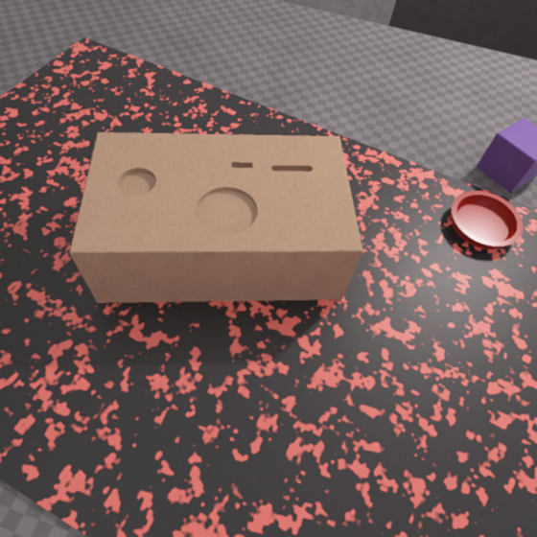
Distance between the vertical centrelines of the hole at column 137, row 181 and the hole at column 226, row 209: 5.7 cm
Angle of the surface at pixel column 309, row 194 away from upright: 90°
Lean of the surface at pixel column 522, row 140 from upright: 90°
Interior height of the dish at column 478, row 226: 0.8 cm
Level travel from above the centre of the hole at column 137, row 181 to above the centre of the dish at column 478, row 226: 24.4 cm
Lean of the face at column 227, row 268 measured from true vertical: 0°
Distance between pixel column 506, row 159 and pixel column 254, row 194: 21.6 cm
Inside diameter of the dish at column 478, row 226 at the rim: 4.5 cm
